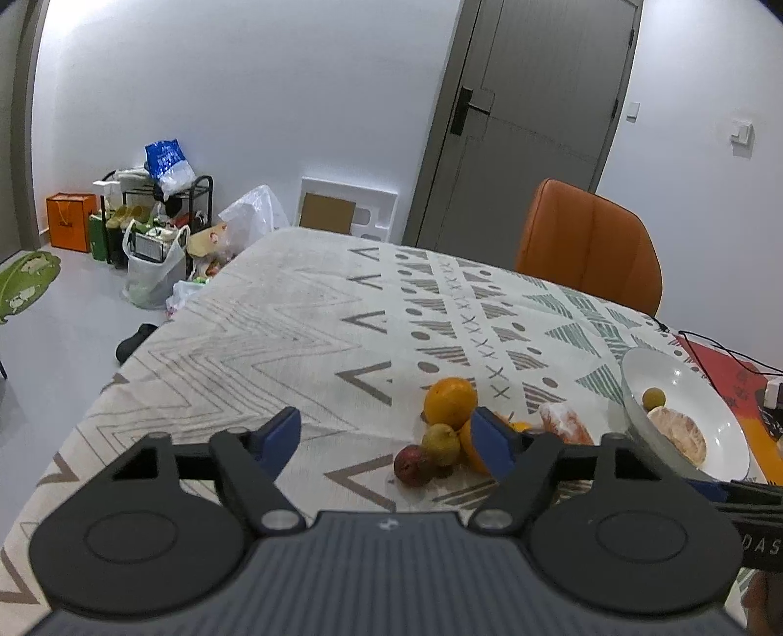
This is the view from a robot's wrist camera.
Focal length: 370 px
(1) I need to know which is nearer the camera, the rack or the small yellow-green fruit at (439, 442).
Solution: The small yellow-green fruit, it seems.
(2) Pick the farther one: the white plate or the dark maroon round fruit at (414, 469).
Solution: Probably the white plate.
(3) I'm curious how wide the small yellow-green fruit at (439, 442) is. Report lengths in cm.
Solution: I'd put it at 2.3 cm.
